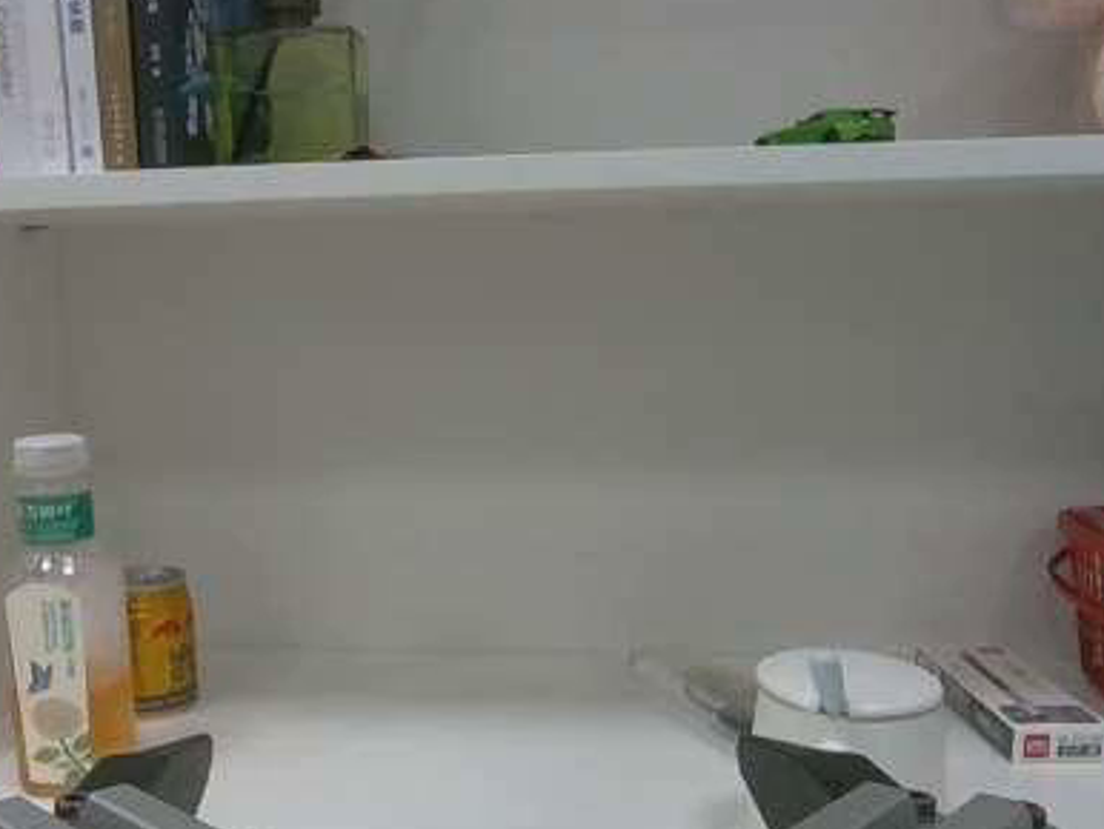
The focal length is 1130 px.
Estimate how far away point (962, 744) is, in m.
0.678
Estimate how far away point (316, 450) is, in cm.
85.4
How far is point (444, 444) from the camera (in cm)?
84.2
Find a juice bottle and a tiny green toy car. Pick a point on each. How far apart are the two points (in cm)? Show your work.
Juice bottle: pixel (67, 610), depth: about 61.5 cm
Tiny green toy car: pixel (845, 124), depth: about 59.2 cm
Offset across the image: about 49.1 cm
Depth offset = 61.5 - 59.2 = 2.3 cm
Distance = sqrt(offset across the image^2 + depth offset^2) = sqrt(49.1^2 + 2.3^2) = 49.2 cm
